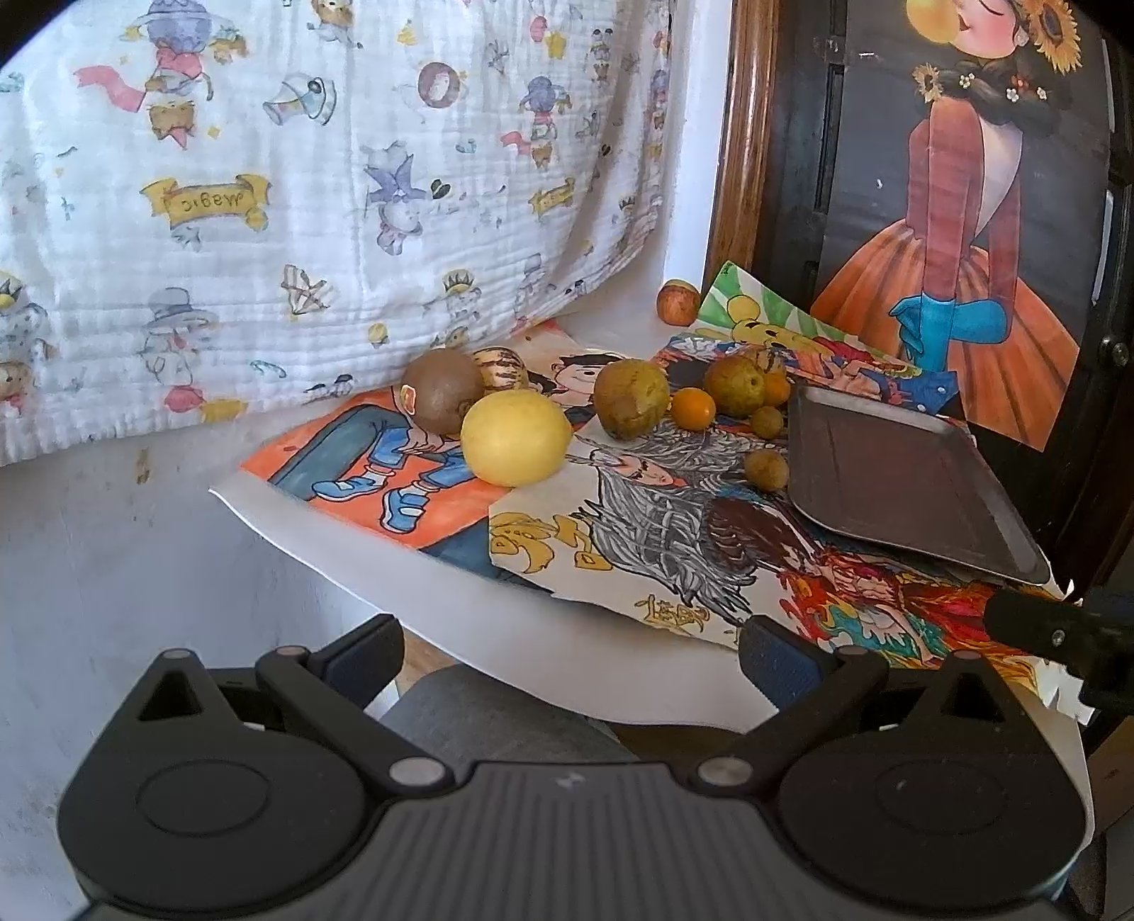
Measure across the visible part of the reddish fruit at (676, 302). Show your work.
True size ≈ 6.2 cm
Edges: (656, 297), (698, 309)
Apparent size = √((698 − 656)² + (309 − 297)²) = 44 px
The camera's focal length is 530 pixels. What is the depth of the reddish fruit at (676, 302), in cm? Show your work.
Depth = focal length × true size / apparent size = 530 × 6.2 / 44 = 74.7 cm
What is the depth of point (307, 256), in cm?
24.7
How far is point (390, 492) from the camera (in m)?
0.277
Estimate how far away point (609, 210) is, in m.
0.531
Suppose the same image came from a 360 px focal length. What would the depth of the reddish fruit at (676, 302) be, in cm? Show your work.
Depth = focal length × true size / apparent size = 360 × 6.2 / 44 = 50.7 cm
